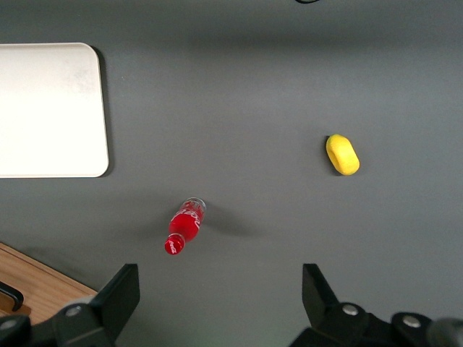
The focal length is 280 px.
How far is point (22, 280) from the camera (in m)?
0.575
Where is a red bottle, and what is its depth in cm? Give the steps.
Position in the image: (185, 223)
Edges: (171, 219), (197, 233)
Size in the image = sqrt((197 - 171)^2 + (233 - 219)^2) = 30 px
Physical size ≈ 5.1 cm
Distance from the camera = focal length * physical size / size in the image = 280 * 5.1 / 30 = 47.6 cm
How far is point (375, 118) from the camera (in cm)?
56.6
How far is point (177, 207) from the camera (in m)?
0.609
